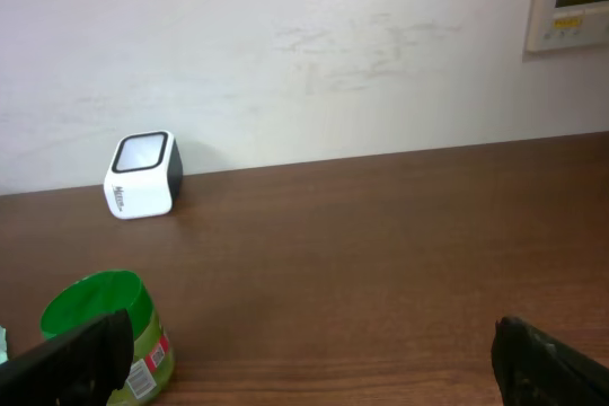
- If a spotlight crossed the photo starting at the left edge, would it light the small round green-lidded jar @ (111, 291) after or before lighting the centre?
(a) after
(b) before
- b
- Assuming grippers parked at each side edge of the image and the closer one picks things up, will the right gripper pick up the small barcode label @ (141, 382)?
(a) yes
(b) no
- b
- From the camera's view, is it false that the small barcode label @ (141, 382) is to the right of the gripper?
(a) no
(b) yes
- b
